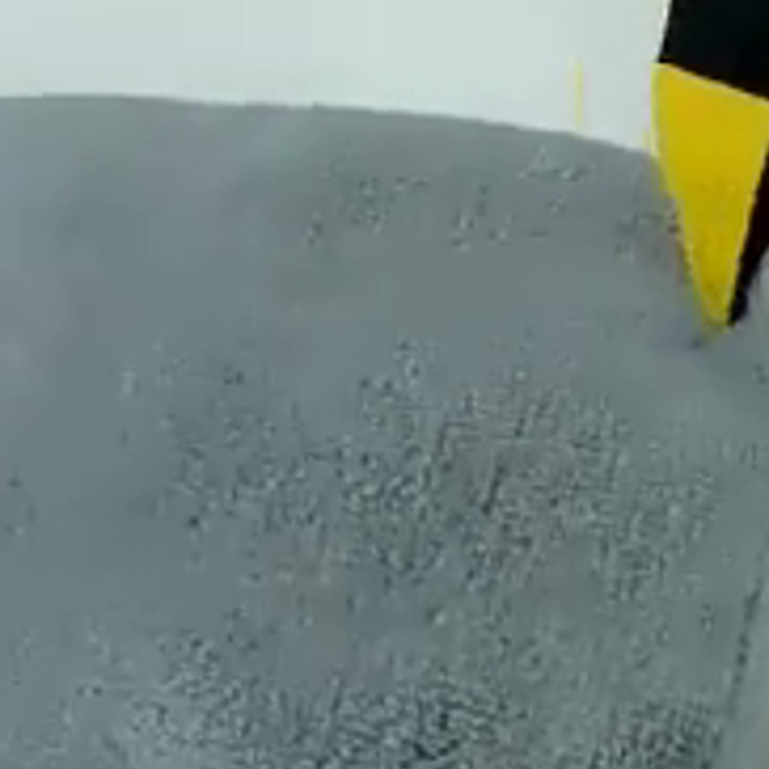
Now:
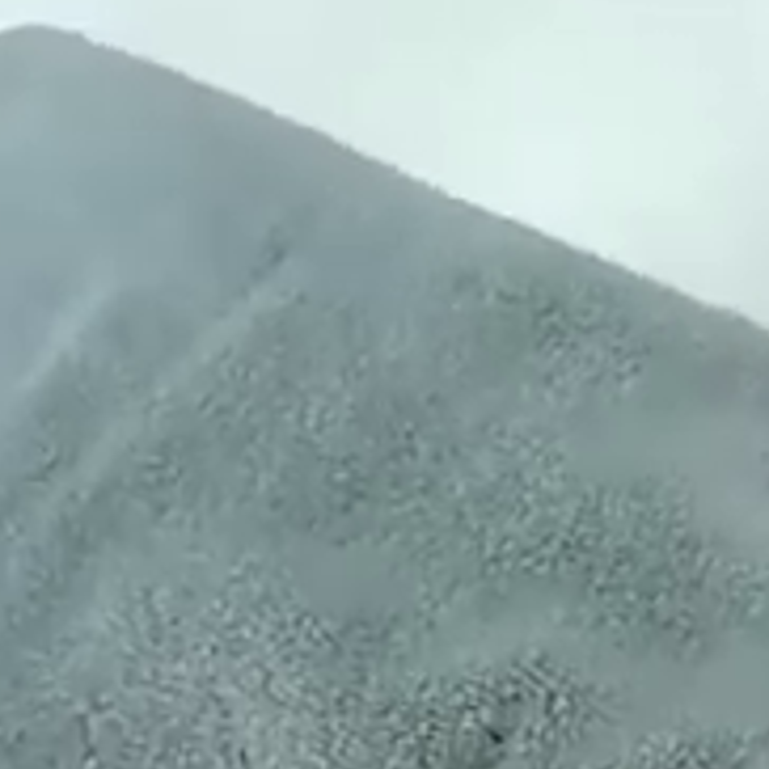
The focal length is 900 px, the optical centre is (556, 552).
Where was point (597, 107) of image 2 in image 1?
out of view
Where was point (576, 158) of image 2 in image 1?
[576, 9]
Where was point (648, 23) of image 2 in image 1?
out of view
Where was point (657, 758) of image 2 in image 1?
moved
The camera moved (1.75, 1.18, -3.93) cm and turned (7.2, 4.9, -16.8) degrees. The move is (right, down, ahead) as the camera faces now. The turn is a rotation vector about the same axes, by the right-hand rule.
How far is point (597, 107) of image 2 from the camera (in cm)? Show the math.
Same point in image 1: out of view, so can't triangulate
Estimated depth ≈ 27.2 cm
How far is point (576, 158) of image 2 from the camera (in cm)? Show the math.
Same point in image 1: (576, 9)
Lens distortion: too large to triangulate
Estimated depth ≈ 25.6 cm
